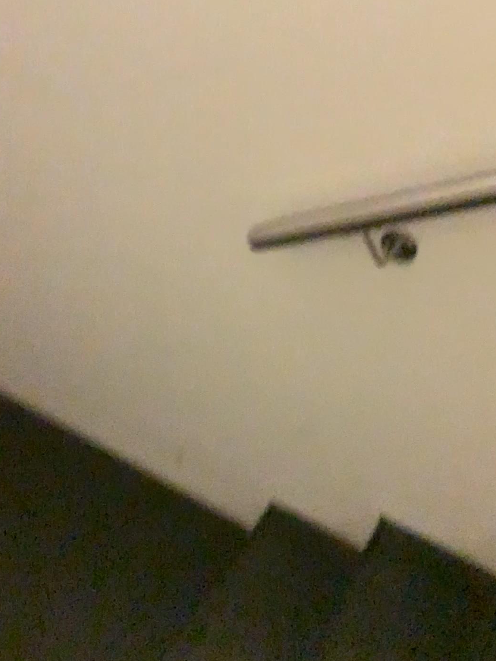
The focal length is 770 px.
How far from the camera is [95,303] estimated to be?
66.0 inches

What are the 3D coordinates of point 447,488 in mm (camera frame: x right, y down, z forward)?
(372, 294, 1430)

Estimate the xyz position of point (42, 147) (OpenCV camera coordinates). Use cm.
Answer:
(-39, -35, 147)

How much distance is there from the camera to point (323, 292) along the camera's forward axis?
130cm

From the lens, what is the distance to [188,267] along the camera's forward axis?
57.0 inches

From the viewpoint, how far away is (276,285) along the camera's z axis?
1.35 metres

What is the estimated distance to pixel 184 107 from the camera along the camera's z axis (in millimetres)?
1222

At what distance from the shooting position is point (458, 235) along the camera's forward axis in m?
1.13

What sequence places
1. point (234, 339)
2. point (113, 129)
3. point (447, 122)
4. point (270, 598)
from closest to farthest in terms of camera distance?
point (447, 122), point (113, 129), point (234, 339), point (270, 598)

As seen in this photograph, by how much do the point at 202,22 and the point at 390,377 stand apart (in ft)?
2.15

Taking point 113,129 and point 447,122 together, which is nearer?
point 447,122

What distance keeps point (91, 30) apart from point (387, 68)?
1.65ft

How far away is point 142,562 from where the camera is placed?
6.48 ft

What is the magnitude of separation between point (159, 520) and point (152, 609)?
9.7 inches

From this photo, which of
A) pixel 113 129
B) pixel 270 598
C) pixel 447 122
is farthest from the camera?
pixel 270 598

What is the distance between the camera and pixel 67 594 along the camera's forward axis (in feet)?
6.25

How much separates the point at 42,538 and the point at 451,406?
122 cm

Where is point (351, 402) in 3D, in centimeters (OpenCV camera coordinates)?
(19, 14, 143)

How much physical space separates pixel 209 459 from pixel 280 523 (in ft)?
0.74

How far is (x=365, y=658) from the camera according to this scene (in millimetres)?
1459

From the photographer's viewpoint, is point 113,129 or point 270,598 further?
point 270,598

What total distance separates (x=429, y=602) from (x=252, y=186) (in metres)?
0.90

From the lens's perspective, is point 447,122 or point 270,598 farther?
point 270,598
